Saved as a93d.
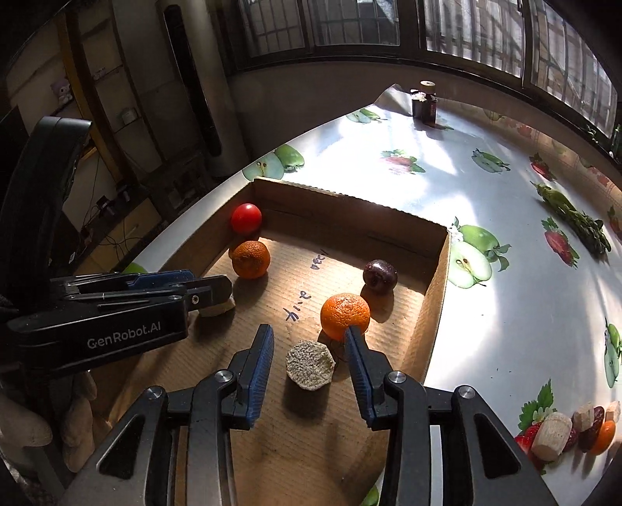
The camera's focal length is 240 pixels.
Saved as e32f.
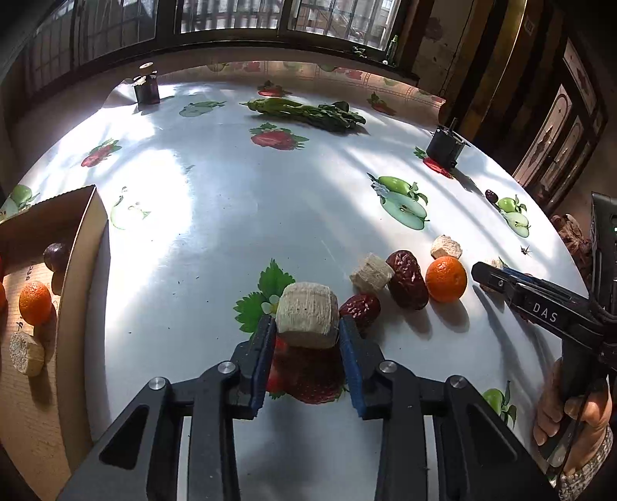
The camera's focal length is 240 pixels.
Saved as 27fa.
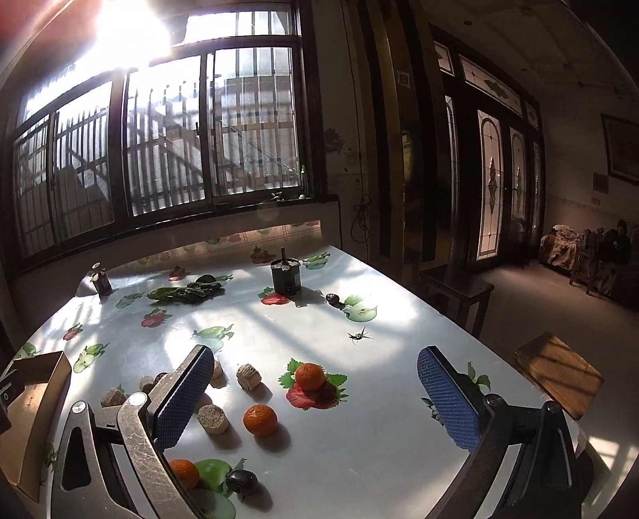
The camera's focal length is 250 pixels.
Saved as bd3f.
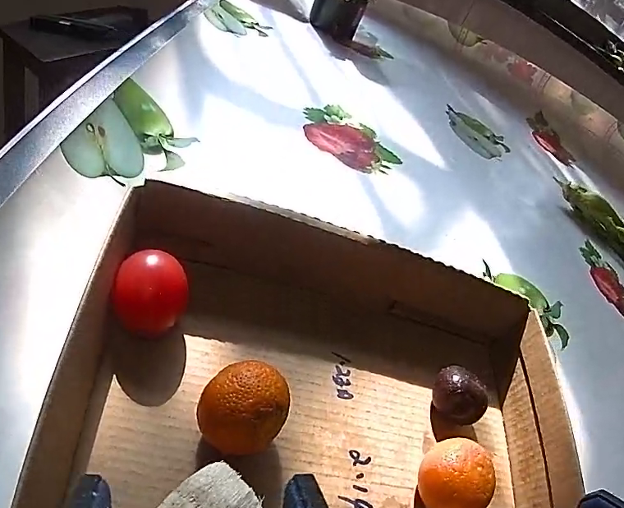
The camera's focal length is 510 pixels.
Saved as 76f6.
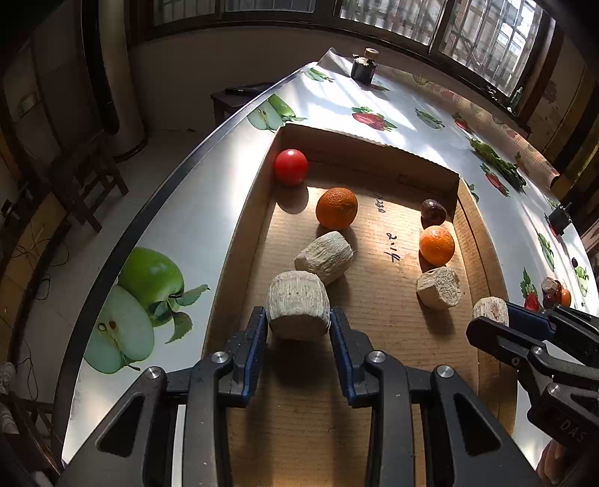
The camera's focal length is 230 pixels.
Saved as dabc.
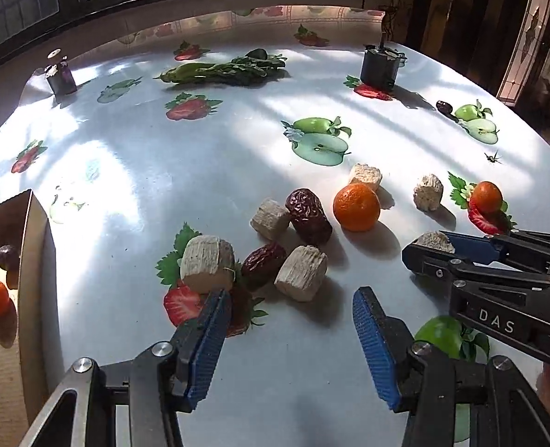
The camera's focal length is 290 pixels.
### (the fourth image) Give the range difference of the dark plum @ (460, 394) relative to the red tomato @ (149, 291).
Estimated 3.3 centimetres.

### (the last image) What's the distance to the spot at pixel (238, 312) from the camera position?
About 17.5 centimetres from the camera.

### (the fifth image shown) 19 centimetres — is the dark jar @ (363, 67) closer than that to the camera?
no

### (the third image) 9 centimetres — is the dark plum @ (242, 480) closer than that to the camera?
no

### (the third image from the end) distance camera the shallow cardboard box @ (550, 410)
It's roughly 21.3 centimetres from the lens.

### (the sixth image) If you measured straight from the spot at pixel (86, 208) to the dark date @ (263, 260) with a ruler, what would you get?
They're about 18.7 centimetres apart.

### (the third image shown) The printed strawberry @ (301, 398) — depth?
Roughly 25.0 centimetres from the viewpoint.

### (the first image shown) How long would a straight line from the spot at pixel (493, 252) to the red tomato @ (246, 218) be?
It comes to 25.4 centimetres.

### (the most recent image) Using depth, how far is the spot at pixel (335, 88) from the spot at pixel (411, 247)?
approx 29.7 centimetres

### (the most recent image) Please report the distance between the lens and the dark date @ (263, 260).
I'd say 17.8 centimetres.

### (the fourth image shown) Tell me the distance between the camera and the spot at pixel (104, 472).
About 14.5 centimetres from the camera.

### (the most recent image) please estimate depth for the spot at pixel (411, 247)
17.6 centimetres, roughly.

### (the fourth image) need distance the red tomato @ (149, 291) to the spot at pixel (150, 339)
That's roughly 2.4 centimetres.

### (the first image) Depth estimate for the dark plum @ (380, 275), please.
Depth: 16.8 centimetres.

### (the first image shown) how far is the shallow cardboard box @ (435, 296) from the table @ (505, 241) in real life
About 14.8 centimetres.

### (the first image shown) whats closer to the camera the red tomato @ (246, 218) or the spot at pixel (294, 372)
The spot at pixel (294, 372), by the look of it.

